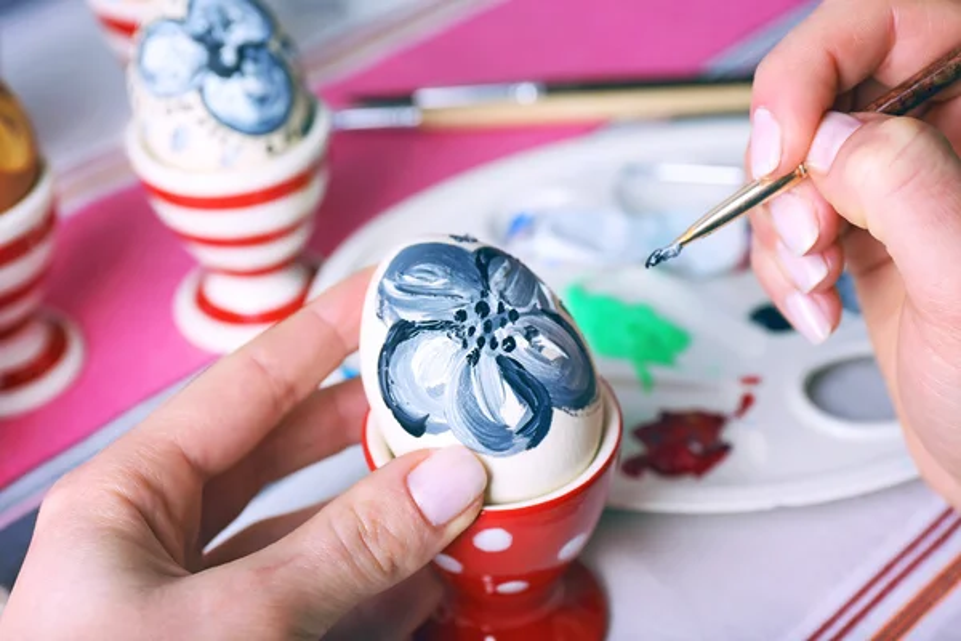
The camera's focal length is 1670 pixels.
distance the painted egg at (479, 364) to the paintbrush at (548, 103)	21 centimeters
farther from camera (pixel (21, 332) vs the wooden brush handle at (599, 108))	the wooden brush handle at (599, 108)
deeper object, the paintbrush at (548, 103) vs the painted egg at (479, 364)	the paintbrush
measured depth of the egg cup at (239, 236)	43 centimeters
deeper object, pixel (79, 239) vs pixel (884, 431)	pixel (79, 239)
